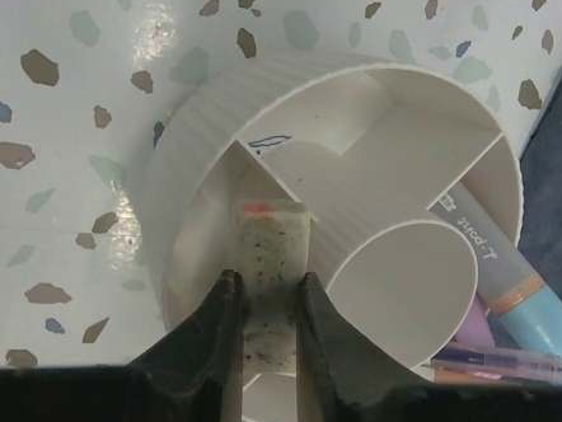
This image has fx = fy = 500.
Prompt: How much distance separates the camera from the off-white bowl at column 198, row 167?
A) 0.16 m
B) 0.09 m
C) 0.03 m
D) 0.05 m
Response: A

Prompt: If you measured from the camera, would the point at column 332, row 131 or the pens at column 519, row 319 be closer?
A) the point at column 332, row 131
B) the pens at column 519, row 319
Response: B

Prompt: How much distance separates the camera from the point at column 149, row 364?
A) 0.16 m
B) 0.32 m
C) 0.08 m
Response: C

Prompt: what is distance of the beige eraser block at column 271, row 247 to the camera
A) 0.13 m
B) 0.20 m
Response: A

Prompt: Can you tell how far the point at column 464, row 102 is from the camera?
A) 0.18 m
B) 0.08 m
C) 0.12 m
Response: A

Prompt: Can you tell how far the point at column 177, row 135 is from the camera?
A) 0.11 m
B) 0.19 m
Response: B

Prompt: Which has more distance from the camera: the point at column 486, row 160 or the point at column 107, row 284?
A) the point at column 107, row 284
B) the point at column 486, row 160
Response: A

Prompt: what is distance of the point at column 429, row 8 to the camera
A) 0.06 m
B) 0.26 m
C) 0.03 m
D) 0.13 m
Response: B

